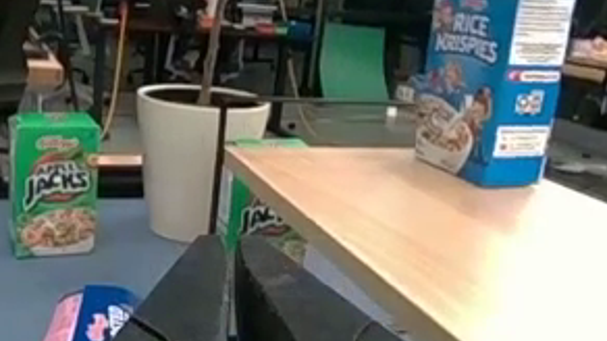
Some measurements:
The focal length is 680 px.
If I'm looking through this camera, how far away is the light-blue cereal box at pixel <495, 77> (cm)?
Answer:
approx. 40.2 cm
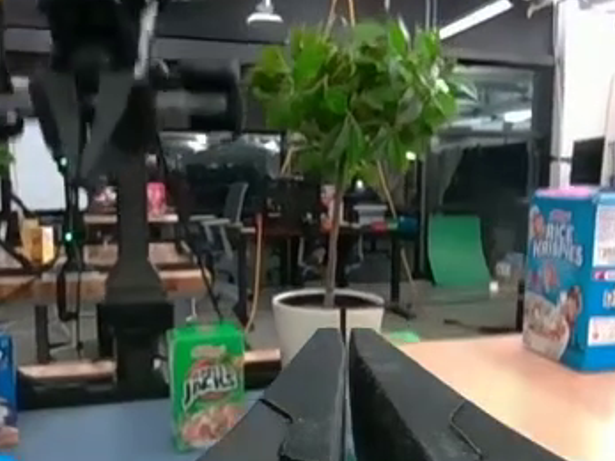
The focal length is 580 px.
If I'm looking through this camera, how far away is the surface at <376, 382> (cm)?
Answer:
approx. 8.1 cm
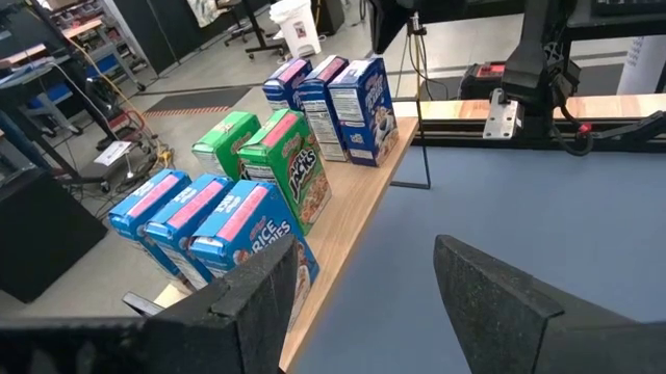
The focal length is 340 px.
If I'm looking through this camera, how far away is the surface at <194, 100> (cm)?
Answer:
approx. 393.4 cm
